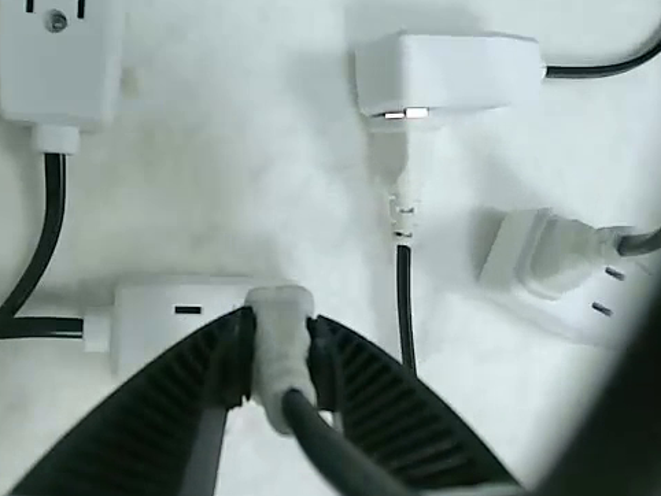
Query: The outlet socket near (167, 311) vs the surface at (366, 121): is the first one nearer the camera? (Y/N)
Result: Y
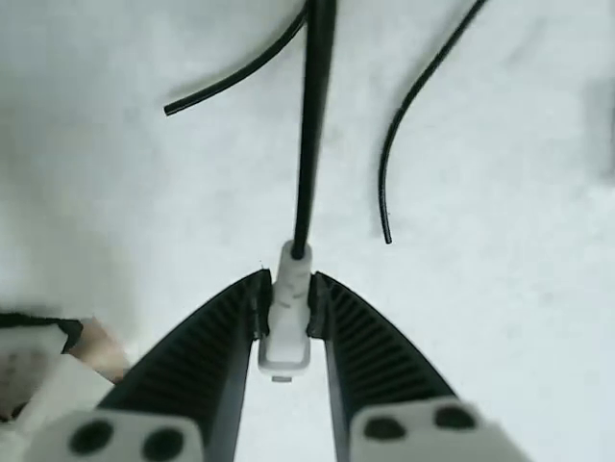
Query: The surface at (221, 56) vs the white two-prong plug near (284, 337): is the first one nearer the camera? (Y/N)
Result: N
